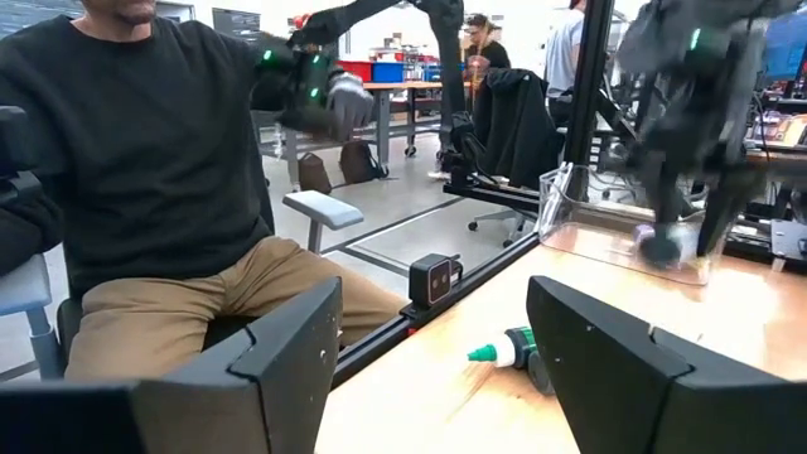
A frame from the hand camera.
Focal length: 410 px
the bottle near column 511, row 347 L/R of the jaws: right
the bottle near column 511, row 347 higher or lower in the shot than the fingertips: lower
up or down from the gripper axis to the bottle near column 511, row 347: down
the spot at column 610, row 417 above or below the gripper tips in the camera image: below
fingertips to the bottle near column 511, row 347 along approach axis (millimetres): 196
